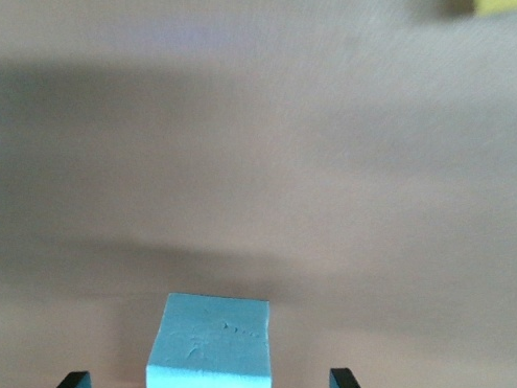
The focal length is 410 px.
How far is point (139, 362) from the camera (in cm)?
25.7
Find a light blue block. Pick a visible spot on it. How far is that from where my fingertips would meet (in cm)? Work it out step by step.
Where the fingertips would meet: at (211, 374), depth ≈ 16.4 cm
Light blue block: at (209, 364), depth ≈ 18.5 cm
Ahead = object depth − fingertip depth = 18.5 − 16.4 = 2.1 cm
Right of the fingertips ≈ -0.3 cm
Down from the fingertips ≈ 0.3 cm
Total distance = √(ahead² + right² + down²) = √(2.1² + (-0.3)² + 0.3²) = 2.1 cm
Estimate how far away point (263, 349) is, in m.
0.197
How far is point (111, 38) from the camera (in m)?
0.181
